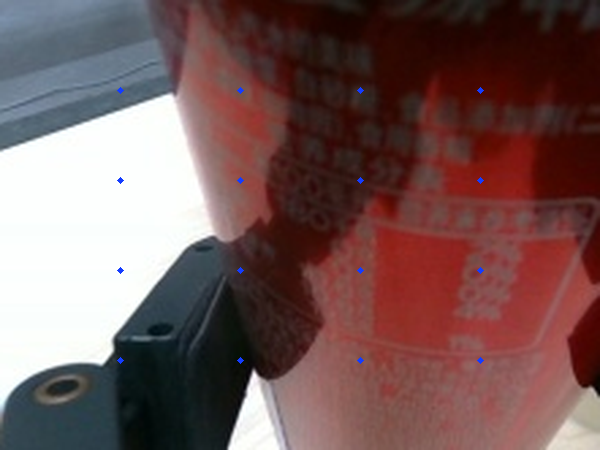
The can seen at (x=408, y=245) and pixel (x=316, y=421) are 3.9 cm apart.
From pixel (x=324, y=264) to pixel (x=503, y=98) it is 2.4 cm.
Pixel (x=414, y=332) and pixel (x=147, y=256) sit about 29.1 cm from each other.
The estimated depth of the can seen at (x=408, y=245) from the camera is 5.1 cm.
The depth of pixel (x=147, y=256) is 33.5 cm.
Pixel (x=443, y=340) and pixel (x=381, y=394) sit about 1.3 cm from each other.
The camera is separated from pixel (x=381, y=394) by 6.8 cm.
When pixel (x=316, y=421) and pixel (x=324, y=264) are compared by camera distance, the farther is pixel (x=316, y=421).
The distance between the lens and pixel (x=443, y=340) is 5.9 cm.
